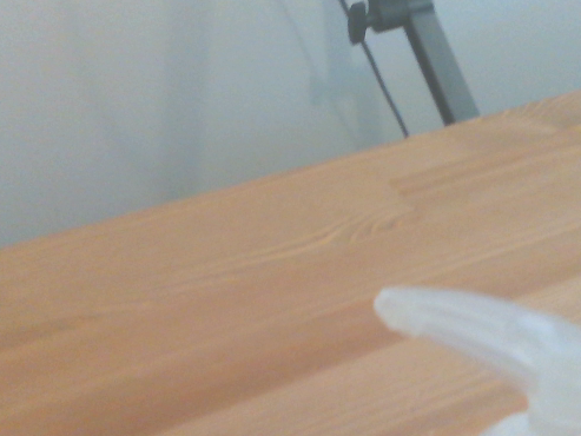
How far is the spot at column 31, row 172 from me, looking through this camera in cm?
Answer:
78.2 cm
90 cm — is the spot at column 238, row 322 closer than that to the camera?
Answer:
Yes
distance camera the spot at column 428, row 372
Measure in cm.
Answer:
33.8 cm
